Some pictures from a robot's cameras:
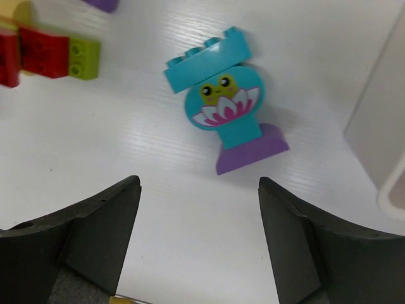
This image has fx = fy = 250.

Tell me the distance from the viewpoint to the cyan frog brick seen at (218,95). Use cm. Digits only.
18.6
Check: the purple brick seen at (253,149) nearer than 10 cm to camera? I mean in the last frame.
No
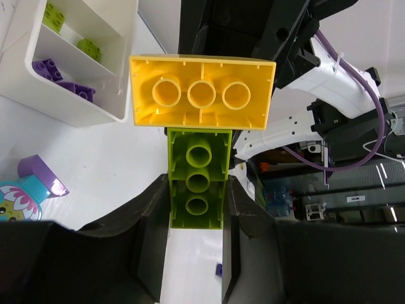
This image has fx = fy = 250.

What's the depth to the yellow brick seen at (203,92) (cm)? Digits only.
11.2
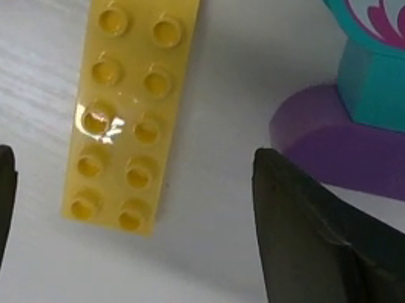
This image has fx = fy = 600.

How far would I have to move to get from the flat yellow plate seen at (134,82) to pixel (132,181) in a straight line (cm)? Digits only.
3.4
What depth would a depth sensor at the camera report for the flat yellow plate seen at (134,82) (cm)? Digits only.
18.1
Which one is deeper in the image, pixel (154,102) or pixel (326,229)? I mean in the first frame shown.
pixel (154,102)
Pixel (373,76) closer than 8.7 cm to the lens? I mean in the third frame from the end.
No
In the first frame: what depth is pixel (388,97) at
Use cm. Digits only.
15.8
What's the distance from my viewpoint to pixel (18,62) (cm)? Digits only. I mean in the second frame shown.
26.0
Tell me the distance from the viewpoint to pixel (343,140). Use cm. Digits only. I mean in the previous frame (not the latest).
47.9
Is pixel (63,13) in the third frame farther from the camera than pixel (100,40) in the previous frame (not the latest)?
No
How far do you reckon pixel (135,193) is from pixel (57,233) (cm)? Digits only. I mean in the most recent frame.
3.9
